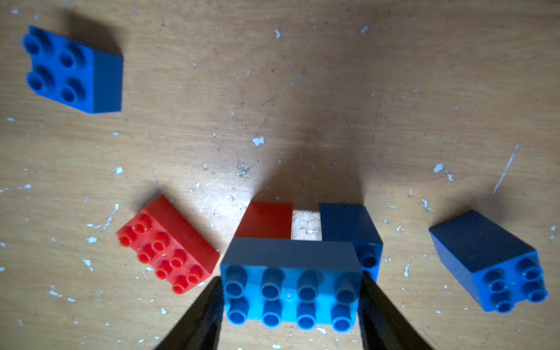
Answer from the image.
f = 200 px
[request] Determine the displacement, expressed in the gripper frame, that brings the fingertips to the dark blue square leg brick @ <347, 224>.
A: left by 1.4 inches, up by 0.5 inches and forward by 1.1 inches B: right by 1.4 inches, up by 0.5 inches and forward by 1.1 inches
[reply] B
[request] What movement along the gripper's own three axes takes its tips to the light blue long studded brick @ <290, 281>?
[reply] right by 0.1 inches, up by 0.6 inches and back by 0.4 inches
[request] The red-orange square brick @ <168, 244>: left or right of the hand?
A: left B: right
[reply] A
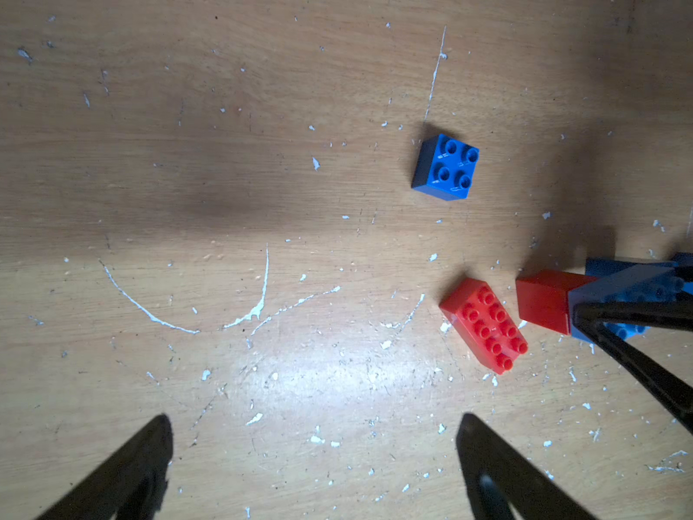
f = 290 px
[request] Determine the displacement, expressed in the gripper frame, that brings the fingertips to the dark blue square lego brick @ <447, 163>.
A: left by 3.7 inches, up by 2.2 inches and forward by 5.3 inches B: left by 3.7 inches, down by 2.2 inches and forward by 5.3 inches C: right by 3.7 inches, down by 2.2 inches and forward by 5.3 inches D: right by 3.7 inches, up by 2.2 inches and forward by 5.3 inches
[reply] D
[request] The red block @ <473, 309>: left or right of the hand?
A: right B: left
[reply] A
